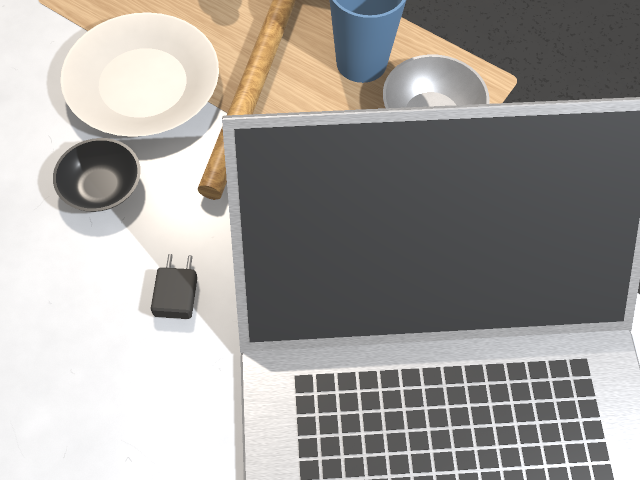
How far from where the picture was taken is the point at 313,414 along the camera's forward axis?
76.7 centimetres

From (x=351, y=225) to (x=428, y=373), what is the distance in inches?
6.07

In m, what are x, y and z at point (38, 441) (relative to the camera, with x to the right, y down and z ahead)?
(-0.243, 0.174, 0.764)

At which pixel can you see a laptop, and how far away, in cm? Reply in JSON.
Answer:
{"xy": [438, 291], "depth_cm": 77.7}

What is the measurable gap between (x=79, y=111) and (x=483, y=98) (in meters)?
0.415

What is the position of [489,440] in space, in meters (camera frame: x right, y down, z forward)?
(0.145, 0.172, 0.757)

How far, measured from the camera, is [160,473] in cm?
75.2

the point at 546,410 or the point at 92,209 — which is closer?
the point at 546,410

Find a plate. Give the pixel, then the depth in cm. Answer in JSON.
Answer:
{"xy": [139, 74], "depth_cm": 95.0}

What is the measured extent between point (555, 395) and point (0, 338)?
50.2 cm

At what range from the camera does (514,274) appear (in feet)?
2.541

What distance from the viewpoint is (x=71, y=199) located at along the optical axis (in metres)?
0.866

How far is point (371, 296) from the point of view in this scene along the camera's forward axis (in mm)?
775

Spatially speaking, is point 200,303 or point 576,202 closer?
point 576,202

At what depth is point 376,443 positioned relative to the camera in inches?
29.71

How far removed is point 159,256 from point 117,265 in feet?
0.133

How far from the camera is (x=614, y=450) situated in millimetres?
756

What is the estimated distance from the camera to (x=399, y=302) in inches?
30.71

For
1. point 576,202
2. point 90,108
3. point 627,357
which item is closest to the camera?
point 576,202
